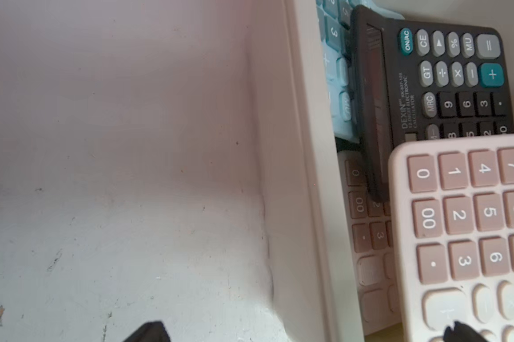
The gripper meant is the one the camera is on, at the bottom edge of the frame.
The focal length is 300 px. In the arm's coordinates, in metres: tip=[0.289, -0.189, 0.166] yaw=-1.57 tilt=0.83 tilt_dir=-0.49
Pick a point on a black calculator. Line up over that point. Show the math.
Black calculator: pixel (430, 74)
Going straight down, the gripper lands at: (211, 288)
Gap right in the picture ~ 0.125 m
Gap up in the picture ~ 0.141 m
Picture right, in the arm's axes = (cos(yaw), sin(yaw)) = (cos(-1.57), sin(-1.57)) = (0.001, -1.000)
Picture up, in the arm's axes = (-sin(yaw), cos(yaw)) = (1.000, 0.001)
Move = gap right * picture right + gap up * picture up = 0.125 * (0.001, -1.000) + 0.141 * (1.000, 0.001) = (0.141, -0.125) m
New position = tip + move = (0.289, -0.189) + (0.141, -0.125) = (0.430, -0.314) m
Length of the move = sqrt(0.141**2 + (-0.125)**2) = 0.188 m
Lined up already (within 0.02 m)? 0.188 >= 0.02, so no
